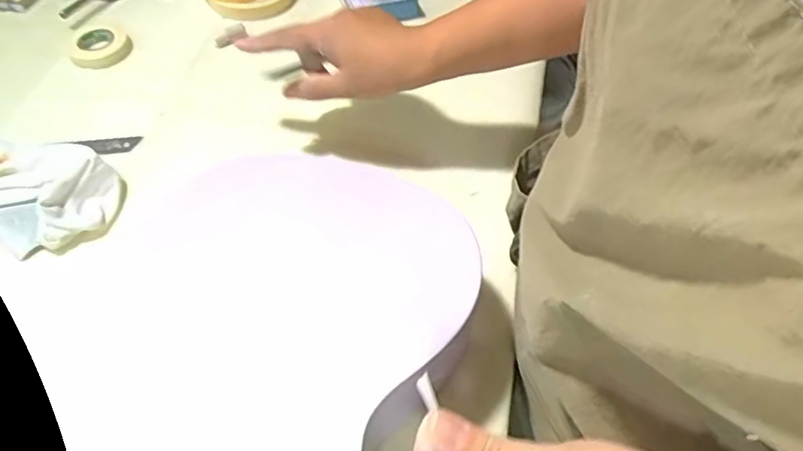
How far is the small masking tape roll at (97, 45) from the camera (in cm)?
57.7
